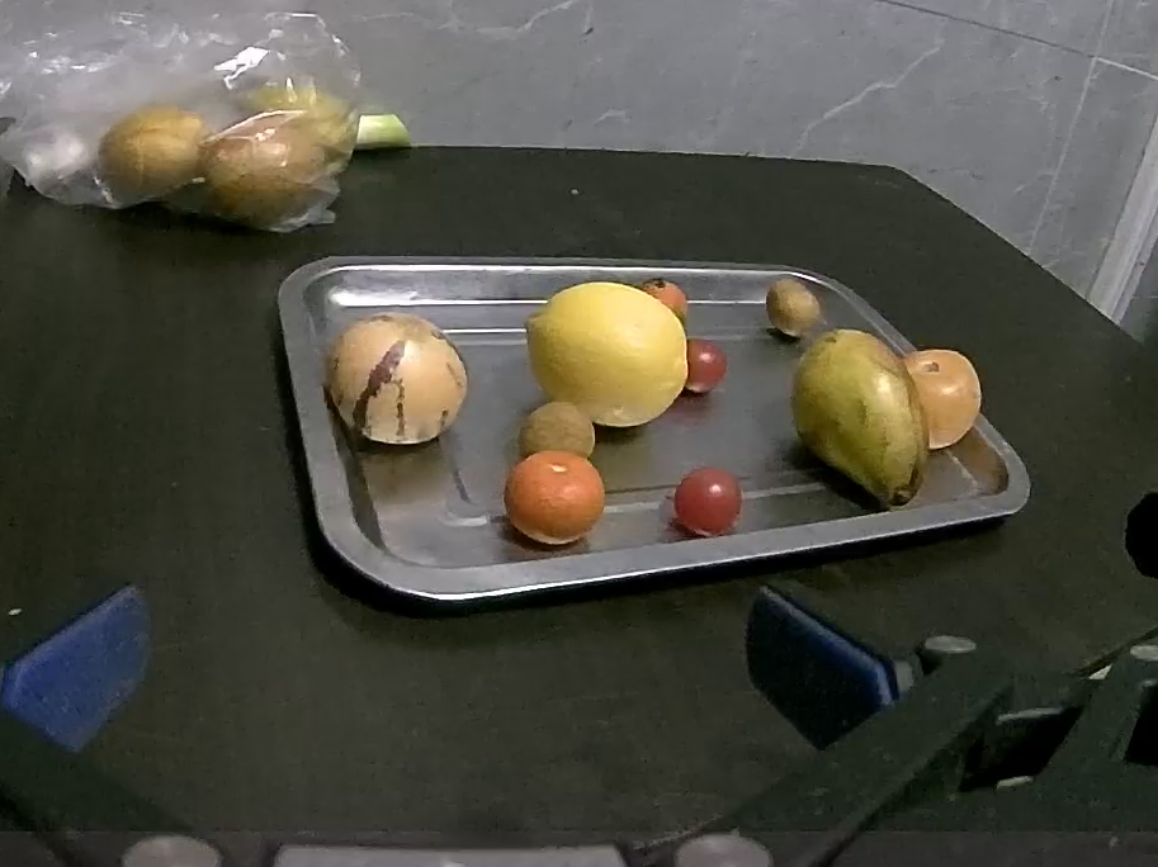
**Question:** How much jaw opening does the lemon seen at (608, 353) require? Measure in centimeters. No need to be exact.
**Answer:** 6

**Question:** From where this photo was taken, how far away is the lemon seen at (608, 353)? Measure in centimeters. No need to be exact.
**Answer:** 34

